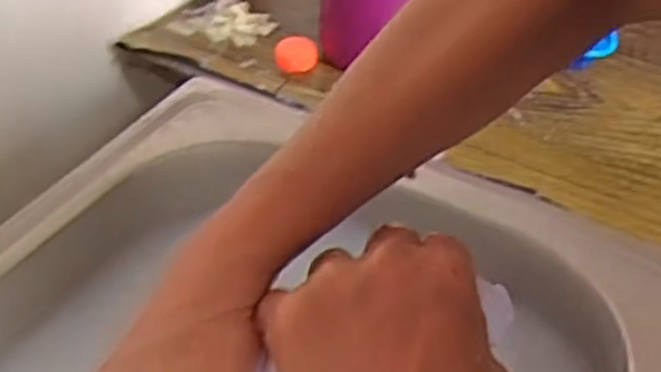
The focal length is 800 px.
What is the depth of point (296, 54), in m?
0.624
